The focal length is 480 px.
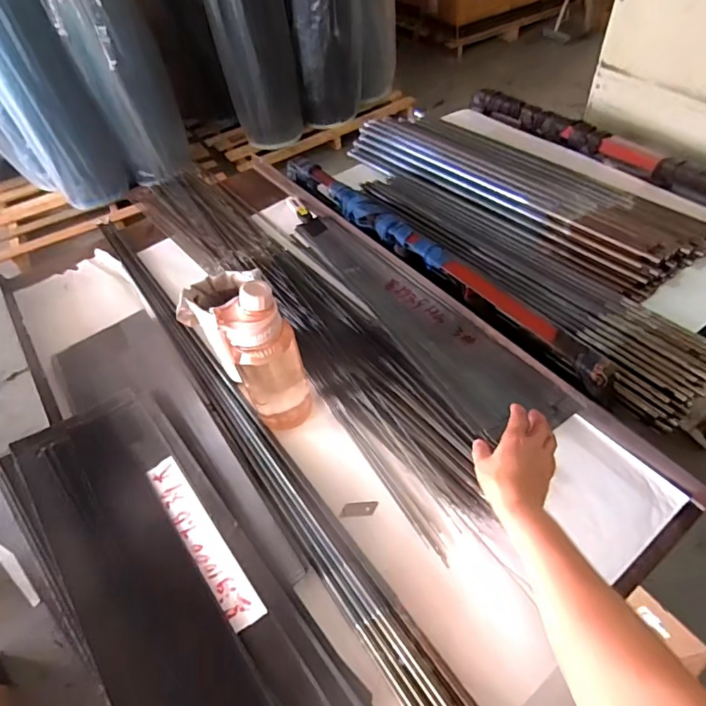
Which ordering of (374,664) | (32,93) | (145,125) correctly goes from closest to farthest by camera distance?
(374,664) < (32,93) < (145,125)

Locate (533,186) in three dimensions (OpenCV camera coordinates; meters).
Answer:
(0.401, -0.371, 1.070)

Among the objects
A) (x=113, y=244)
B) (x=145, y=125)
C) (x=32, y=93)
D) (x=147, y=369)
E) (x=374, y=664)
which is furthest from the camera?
(x=145, y=125)

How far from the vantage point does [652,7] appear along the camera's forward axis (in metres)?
1.10

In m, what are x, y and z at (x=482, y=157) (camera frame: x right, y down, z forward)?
(0.332, -0.502, 1.233)

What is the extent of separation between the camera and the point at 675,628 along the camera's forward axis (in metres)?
0.73

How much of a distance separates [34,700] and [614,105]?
217.7cm

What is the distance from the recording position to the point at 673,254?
0.83 metres

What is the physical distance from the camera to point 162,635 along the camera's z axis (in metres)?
0.52

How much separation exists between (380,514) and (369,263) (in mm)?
473

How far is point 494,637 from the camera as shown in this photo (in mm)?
524

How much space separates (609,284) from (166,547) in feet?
2.71

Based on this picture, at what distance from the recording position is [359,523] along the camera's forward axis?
615 millimetres

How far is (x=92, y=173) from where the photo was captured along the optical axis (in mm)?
2396

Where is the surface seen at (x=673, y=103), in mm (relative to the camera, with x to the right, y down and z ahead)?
(791, -614, 1184)

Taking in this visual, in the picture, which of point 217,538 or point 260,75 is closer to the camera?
point 217,538

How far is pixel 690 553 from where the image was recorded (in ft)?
4.59

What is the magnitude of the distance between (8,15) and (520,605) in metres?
2.56

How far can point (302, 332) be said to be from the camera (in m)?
0.81

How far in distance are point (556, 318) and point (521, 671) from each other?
511 mm

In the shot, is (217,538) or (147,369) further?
(147,369)

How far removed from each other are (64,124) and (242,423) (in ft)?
7.28

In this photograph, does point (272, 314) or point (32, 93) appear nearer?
point (272, 314)
